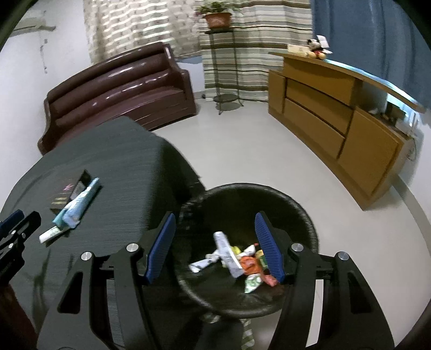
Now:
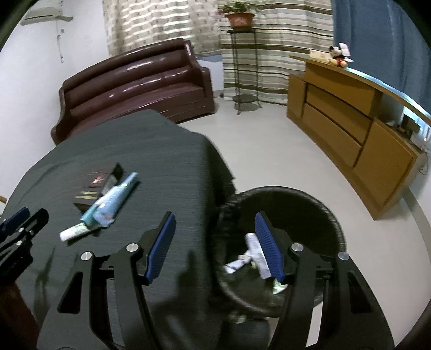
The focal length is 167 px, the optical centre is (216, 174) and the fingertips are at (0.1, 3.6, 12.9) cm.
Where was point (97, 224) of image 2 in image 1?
[66, 226]
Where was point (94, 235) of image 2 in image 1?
[65, 236]
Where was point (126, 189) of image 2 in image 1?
[89, 193]
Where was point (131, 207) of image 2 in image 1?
[94, 209]
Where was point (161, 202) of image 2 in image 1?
[117, 204]
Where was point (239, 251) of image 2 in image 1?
[207, 250]
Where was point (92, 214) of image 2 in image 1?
[62, 217]
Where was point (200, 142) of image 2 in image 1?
[157, 145]
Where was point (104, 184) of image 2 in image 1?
[73, 190]
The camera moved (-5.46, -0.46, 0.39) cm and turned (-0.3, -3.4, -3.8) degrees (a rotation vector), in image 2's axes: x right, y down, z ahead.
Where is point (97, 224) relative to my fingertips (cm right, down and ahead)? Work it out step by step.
Match in image 1: (66, 226)
Lens distortion: too large to triangulate
Depth by eye ≈ 16.0 cm
Right of the camera ≈ -14.7 cm
Down from the camera ≈ 6.2 cm
Offset = (right, down, depth) − fingertips = (-14.7, 6.2, 16.0) − (0.1, 3.6, 12.9) = (-14.8, 2.6, 3.1) cm
Between the fingers? no
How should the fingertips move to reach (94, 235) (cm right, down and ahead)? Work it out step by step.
Match in image 1: (65, 236)
Lens distortion: too large to triangulate
Depth by eye ≈ 15.7 cm
Right of the camera ≈ -15.4 cm
Down from the camera ≈ 7.7 cm
Offset = (right, down, depth) − fingertips = (-15.4, 7.7, 15.7) − (0.1, 3.6, 12.9) = (-15.5, 4.1, 2.8) cm
Between the fingers? no
